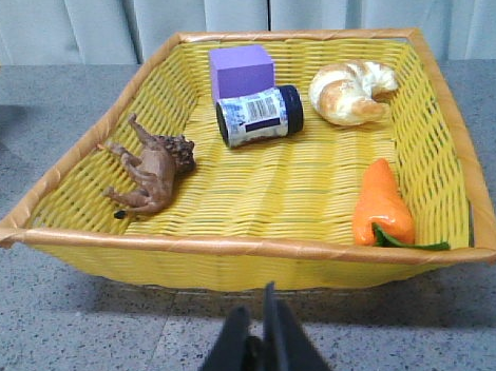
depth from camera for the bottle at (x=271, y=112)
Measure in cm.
I'd estimate 49.0 cm.
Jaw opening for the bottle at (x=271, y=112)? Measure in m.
Close to 0.044 m.
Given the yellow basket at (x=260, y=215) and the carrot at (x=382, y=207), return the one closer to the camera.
Going with the carrot.
